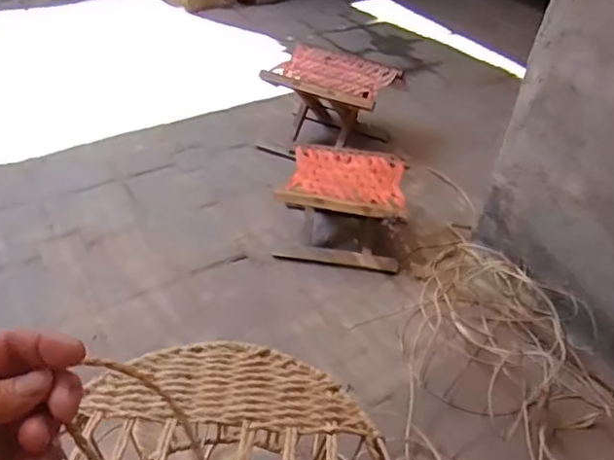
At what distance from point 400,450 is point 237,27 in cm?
201.7

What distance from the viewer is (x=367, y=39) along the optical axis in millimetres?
2582

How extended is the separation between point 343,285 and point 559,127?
1.790ft

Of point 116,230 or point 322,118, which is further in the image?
point 322,118

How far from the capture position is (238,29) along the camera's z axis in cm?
252.7

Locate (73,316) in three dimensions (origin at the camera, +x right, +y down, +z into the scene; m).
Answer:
(-0.459, 0.170, 1.171)

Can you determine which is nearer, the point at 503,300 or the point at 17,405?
the point at 17,405

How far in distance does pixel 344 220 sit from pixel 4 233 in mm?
794

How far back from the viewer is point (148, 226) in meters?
1.41

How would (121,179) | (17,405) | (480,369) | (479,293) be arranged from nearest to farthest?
(17,405)
(480,369)
(479,293)
(121,179)

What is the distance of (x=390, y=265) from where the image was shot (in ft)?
4.47

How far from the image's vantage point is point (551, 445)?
1.07 m

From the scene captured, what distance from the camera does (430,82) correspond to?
2054mm

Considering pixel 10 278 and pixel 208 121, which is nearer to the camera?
pixel 10 278

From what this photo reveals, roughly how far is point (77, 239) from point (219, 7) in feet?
5.19

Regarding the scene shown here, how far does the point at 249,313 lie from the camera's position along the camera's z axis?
1233 millimetres

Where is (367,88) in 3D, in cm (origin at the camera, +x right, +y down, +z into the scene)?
(16.0, -37.6, 159.6)

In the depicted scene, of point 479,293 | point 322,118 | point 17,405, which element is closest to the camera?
point 17,405

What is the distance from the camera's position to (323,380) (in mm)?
493

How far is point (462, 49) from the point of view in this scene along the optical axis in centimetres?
257.9

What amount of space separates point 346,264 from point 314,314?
0.566ft

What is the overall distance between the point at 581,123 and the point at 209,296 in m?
0.80

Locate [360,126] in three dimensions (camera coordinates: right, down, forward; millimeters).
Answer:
(168, -324, 1880)
